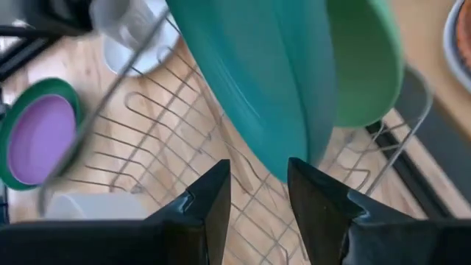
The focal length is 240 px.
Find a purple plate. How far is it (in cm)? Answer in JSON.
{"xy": [43, 132], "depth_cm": 57.0}
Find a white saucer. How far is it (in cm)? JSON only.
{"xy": [118, 54], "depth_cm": 54.2}
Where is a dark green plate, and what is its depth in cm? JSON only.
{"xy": [51, 85], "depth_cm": 58.8}
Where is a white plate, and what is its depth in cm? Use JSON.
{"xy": [458, 69], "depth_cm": 30.5}
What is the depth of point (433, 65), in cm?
33.6
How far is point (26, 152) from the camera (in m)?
0.569
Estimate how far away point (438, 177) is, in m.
0.302
